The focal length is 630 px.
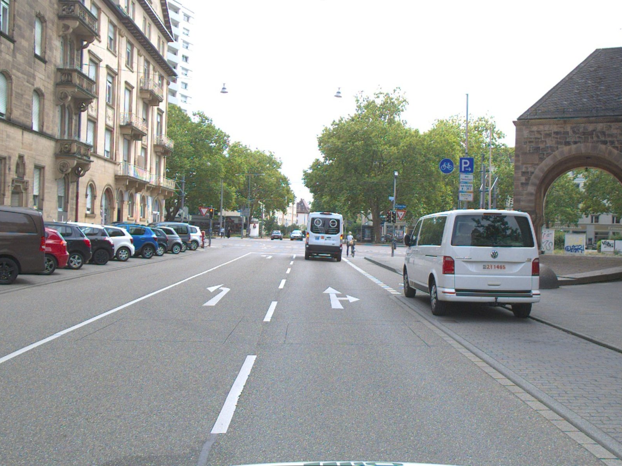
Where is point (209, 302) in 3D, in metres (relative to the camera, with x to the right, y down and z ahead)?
(-2.13, 1.40, 13.21)

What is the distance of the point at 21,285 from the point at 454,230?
1122 centimetres

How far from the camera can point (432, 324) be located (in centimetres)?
1078

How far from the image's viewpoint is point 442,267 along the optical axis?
1161 centimetres

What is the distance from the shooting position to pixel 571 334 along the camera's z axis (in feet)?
33.2

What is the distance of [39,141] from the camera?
105 feet

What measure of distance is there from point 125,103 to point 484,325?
41964 mm

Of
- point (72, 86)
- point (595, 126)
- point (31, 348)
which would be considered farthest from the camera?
point (72, 86)

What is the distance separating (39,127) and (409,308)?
26102 mm

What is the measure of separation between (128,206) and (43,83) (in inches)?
668

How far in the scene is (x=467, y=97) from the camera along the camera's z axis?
29836 millimetres

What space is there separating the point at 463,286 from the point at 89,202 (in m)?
33.7

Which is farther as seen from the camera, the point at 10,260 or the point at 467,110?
the point at 467,110

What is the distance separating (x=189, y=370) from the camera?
22.7 feet

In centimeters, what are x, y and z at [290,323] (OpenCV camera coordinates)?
(-34, 146, 1059)

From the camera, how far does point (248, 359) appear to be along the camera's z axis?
7.54m

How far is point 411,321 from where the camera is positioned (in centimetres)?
1106

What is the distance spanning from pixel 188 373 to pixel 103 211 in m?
39.0

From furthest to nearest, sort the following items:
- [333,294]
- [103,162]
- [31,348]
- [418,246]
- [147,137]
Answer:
1. [147,137]
2. [103,162]
3. [333,294]
4. [418,246]
5. [31,348]

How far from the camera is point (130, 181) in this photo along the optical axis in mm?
46734

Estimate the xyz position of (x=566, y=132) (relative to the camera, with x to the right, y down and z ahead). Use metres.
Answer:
(12.17, -4.56, 29.63)

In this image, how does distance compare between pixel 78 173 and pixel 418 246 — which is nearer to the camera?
pixel 418 246

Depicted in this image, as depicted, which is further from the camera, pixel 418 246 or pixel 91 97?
pixel 91 97
